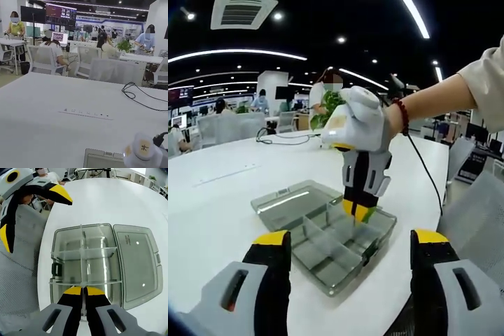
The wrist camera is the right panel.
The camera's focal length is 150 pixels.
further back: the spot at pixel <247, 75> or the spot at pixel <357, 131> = spot at pixel <247, 75>
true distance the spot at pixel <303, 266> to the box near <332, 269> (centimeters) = 5.5
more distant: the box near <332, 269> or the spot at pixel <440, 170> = spot at pixel <440, 170>
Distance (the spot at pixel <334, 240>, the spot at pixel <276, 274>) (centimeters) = 12.4
